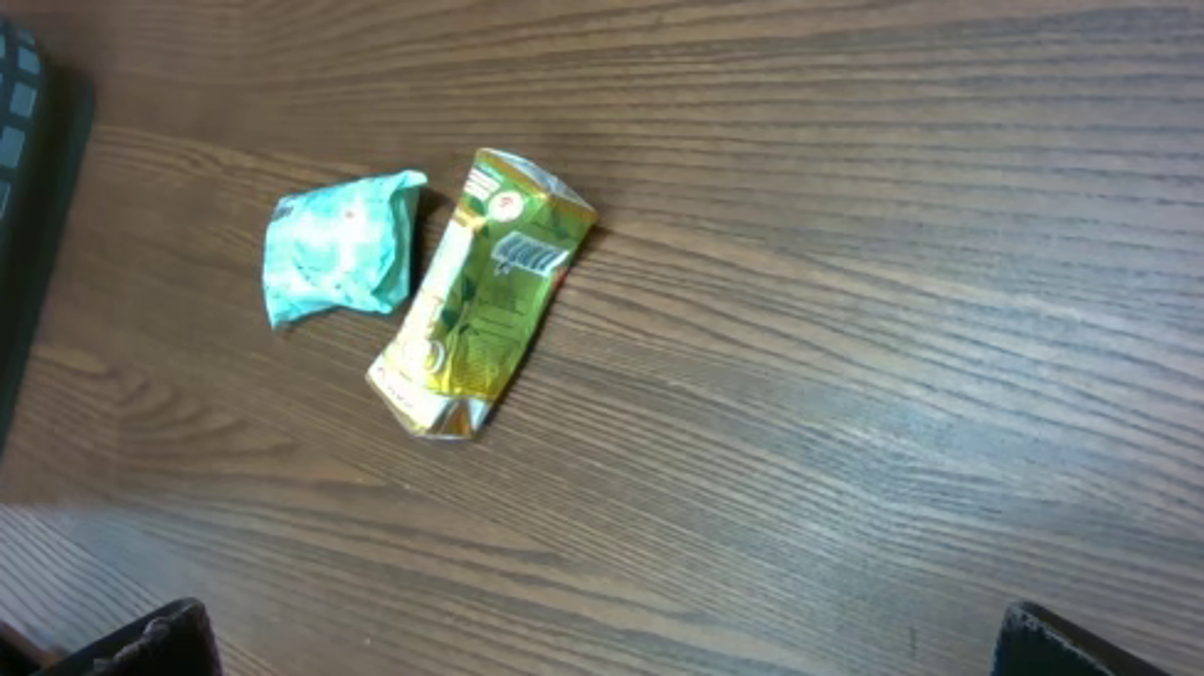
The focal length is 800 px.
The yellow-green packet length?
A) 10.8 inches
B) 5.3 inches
B
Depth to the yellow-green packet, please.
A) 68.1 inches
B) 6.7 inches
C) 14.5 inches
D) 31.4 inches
C
